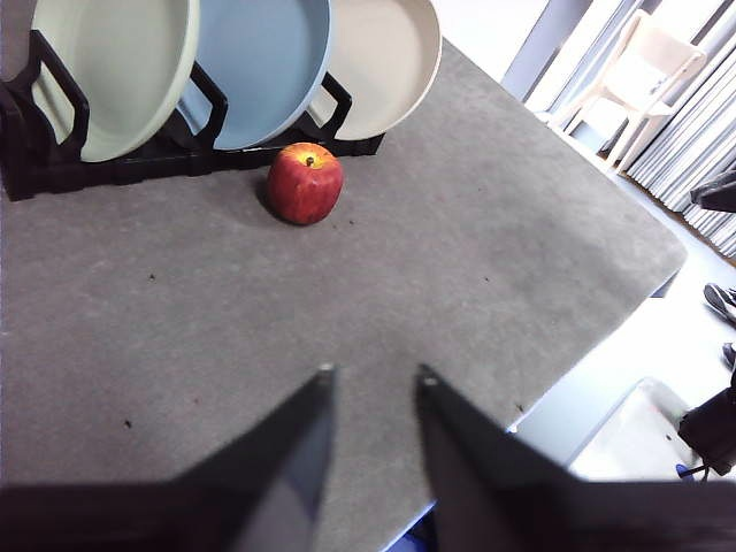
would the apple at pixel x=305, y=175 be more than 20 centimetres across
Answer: No
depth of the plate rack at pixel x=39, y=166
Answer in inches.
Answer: It's about 16.0 inches away.
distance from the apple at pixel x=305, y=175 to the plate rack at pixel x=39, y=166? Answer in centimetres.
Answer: They're about 20.6 centimetres apart.
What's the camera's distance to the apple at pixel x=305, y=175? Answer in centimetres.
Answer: Its depth is about 46.8 centimetres.
